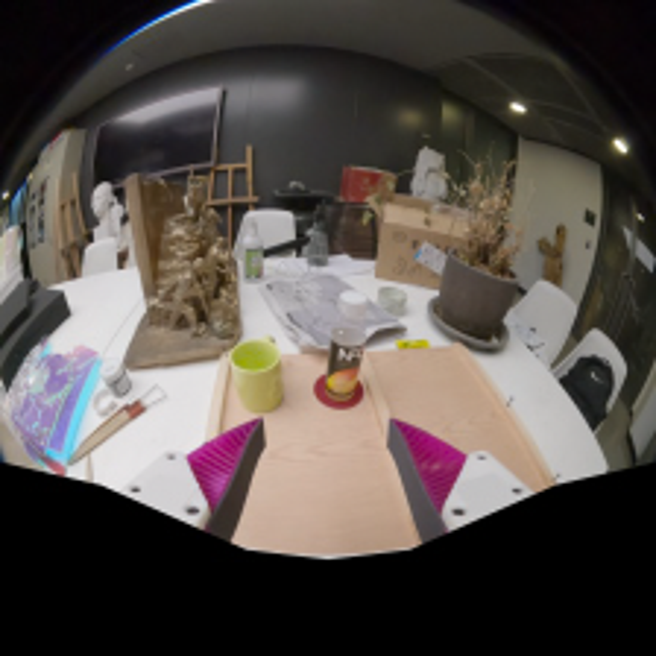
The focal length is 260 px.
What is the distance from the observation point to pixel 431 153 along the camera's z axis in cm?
177.7

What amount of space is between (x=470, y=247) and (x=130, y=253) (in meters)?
2.211

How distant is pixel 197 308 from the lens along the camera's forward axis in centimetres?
50.9

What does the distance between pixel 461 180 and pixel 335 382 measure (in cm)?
311.8

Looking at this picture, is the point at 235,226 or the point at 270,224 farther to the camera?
the point at 235,226

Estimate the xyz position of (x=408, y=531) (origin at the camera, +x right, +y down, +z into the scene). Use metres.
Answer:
(0.103, 0.268, 0.238)

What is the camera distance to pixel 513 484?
0.063 metres

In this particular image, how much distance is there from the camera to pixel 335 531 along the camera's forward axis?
0.790 ft

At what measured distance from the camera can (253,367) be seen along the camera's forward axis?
1.380 feet

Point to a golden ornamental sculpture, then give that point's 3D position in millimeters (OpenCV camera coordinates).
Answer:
(191, 265), at (-283, -126, 460)

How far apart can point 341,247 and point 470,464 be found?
7.079 ft

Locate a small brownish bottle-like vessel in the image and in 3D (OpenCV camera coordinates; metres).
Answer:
[344, 367], at (0.022, 0.063, 0.389)

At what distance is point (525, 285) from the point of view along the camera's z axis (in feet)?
9.567

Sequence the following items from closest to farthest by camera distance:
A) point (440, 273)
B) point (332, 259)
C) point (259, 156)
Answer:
point (440, 273), point (332, 259), point (259, 156)

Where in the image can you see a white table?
(543, 396)

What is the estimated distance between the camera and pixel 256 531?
8.96 inches

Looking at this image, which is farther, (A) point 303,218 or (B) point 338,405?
(A) point 303,218

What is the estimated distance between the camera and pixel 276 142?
182.5cm

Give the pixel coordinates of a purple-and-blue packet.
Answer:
(54,402)

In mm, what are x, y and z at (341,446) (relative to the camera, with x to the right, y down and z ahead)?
(17, 181, 356)

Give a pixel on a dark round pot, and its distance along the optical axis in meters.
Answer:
(478,303), 0.543 meters

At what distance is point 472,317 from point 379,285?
1.238 feet

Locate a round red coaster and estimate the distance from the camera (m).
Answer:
[341,402], 0.428 m
